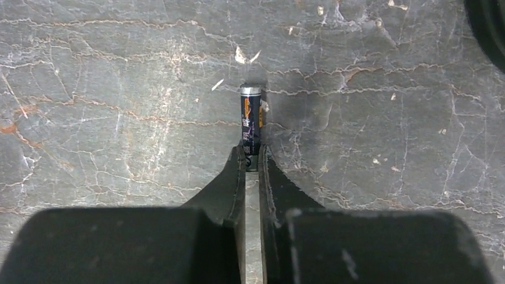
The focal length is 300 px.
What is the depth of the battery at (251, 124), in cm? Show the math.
Physical size ≈ 4.0 cm
Endpoints: (251, 84), (251, 171)
Size in pixels = 171 − 84 = 87 px
Distance from the camera = focal length × physical size / size in pixels = 300 × 4.0 / 87 = 13.8 cm
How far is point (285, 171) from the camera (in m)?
0.155
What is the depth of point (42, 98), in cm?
15.4
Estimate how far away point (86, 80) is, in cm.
15.0
